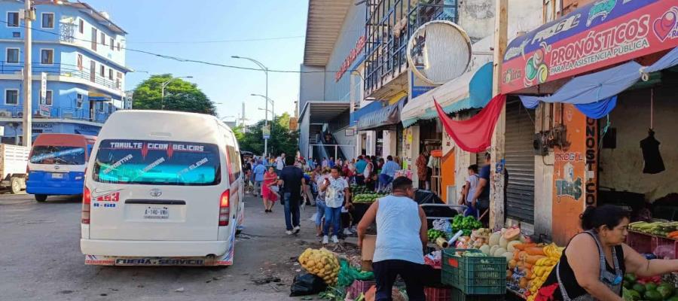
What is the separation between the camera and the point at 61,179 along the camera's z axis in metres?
17.3

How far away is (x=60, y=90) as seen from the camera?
44406 mm

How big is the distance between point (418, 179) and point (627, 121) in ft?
25.7

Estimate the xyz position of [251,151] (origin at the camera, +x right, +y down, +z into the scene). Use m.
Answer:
(-8.80, 0.11, 52.97)

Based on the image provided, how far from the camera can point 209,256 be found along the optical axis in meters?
7.09

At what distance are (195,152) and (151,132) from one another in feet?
2.21

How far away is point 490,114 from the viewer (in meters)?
8.05

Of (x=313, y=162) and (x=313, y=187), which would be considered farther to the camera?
(x=313, y=162)

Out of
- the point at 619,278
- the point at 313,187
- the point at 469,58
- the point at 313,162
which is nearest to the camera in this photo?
the point at 619,278

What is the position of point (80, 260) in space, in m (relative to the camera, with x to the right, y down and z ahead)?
(-4.05, 1.73, 8.22)

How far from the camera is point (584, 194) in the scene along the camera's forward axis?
305 inches

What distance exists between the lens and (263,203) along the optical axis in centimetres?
1883

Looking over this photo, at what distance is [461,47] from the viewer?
10.9 m

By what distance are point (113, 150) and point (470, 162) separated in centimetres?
853

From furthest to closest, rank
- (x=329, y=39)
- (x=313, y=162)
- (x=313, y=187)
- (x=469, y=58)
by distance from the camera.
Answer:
(x=329, y=39) > (x=313, y=162) > (x=313, y=187) > (x=469, y=58)

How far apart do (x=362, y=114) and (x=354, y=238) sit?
49.2 feet

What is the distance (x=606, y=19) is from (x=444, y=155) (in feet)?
28.0

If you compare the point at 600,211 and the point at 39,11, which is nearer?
the point at 600,211

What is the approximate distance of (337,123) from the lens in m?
44.5

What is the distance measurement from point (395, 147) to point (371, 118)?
1.80 metres

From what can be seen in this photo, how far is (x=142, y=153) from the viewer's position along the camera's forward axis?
717cm

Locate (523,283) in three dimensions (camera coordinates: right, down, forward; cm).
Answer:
(210, 151, 596)

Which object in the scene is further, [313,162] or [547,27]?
[313,162]
